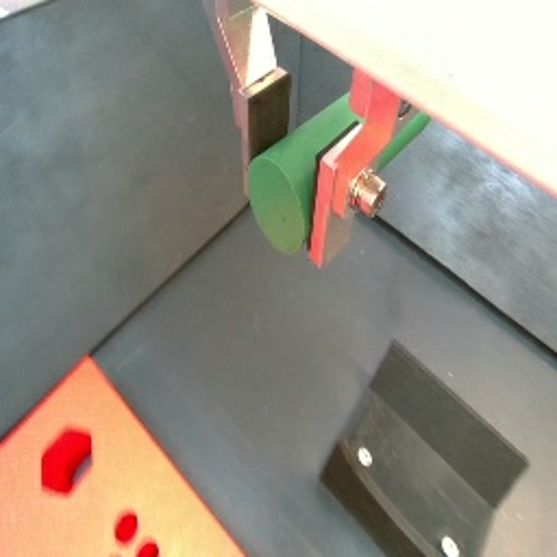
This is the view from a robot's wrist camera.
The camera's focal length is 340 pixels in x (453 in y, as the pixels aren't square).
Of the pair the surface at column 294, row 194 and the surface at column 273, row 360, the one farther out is the surface at column 273, row 360.
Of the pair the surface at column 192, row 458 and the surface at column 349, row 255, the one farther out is the surface at column 349, row 255.
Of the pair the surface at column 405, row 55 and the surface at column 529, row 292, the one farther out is the surface at column 529, row 292.
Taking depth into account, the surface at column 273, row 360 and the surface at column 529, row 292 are 0.27 m apart.
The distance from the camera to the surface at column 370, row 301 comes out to 0.36 m.
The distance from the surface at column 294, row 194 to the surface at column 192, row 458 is 0.22 m.
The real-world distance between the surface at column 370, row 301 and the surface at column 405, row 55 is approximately 0.31 m.
